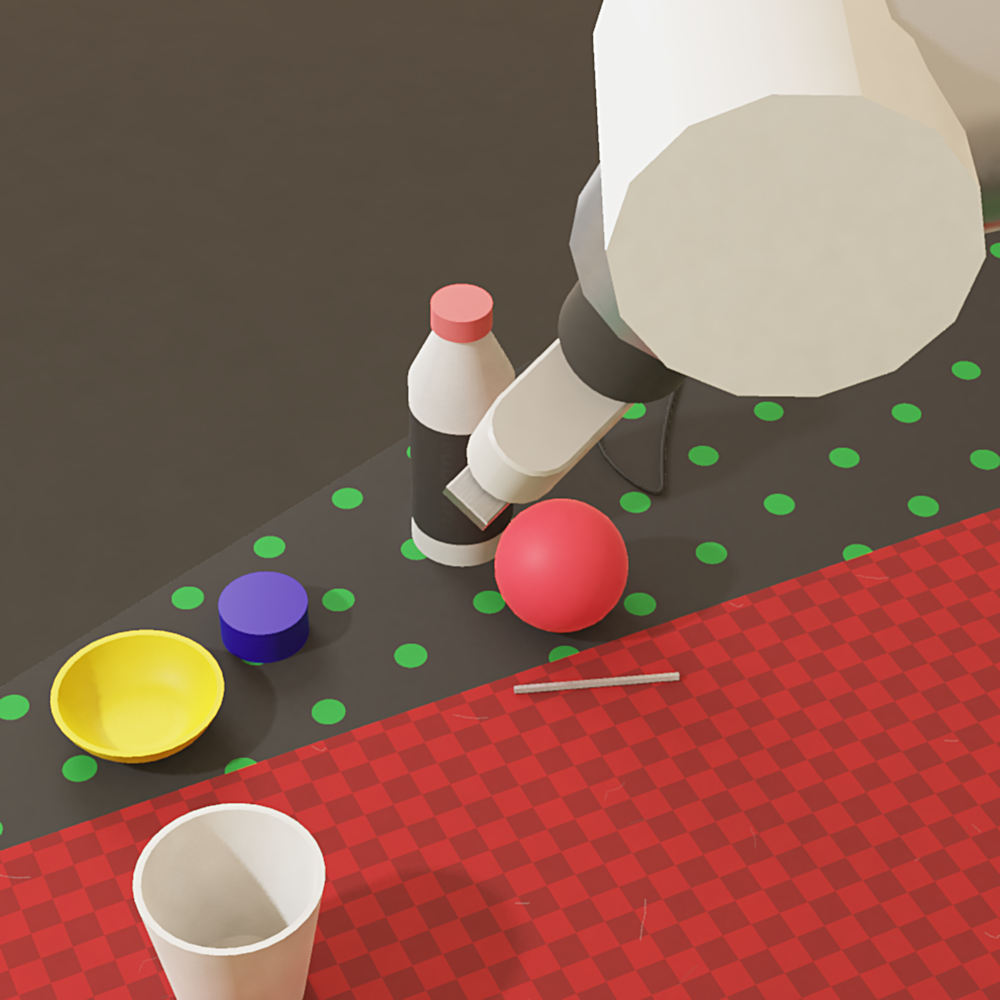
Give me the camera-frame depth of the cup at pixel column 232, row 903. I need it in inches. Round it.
approx. 40 in

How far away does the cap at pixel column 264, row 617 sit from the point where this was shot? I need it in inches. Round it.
approx. 46 in

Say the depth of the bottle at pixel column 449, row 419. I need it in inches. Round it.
approx. 45 in

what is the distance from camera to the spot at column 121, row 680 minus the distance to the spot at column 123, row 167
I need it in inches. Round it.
approx. -77 in

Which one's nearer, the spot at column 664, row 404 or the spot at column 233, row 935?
the spot at column 233, row 935

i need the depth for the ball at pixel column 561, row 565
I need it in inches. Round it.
approx. 45 in

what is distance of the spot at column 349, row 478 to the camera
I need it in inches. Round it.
approx. 50 in

